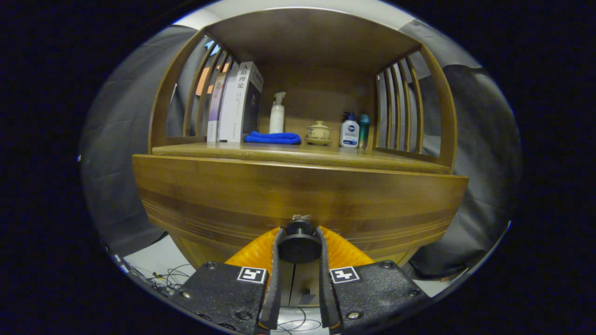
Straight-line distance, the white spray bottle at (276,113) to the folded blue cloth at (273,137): 14 centimeters.
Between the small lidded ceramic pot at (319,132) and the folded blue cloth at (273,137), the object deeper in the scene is the small lidded ceramic pot.
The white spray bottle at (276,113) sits 45 centimeters from the camera.
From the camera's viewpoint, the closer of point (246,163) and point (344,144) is point (246,163).
